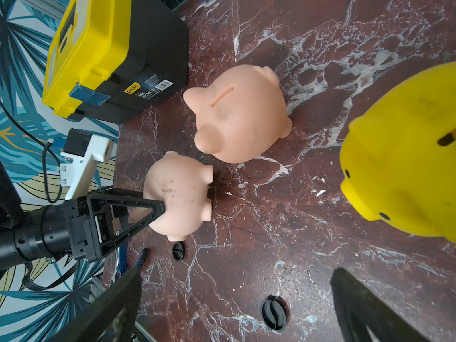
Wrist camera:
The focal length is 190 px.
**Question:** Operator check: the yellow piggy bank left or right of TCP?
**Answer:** right

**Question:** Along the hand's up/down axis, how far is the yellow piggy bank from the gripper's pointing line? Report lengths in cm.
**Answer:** 4.7 cm up

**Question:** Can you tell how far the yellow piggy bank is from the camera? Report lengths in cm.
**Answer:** around 10.9 cm

